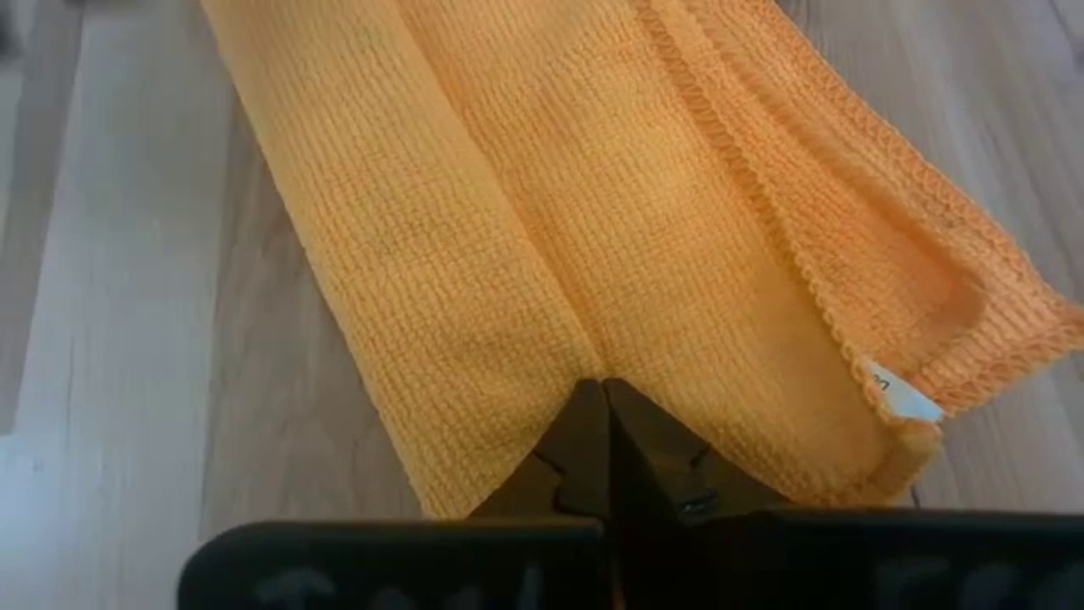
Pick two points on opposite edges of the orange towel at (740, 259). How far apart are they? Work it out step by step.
Physical size ≈ 13.6 cm
Edges: (309, 259), (1027, 259)
Size in pixels = 1027 - 309 = 718 px
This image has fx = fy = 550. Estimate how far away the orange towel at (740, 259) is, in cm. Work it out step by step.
Depth = focal length × physical size / size in pixels = 550 × 13.6 / 718 = 10.4 cm
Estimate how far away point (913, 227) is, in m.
0.106
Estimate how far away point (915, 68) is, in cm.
11.3
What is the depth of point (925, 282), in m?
0.105
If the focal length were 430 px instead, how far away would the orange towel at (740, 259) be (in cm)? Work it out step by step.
Depth = focal length × physical size / size in pixels = 430 × 13.6 / 718 = 8.1 cm
